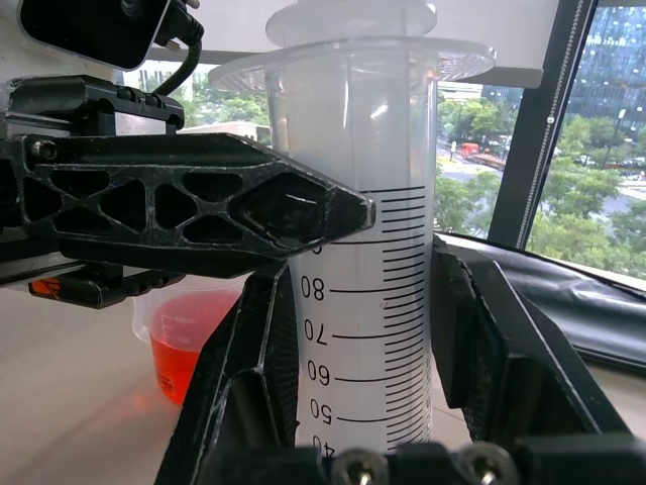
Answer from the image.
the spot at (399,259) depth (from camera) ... 8.6 cm.
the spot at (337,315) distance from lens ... 8.9 cm.
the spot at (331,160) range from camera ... 8.2 cm.
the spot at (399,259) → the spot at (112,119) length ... 8.0 cm.
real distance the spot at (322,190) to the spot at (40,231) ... 5.9 cm.
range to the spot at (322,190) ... 7.5 cm.
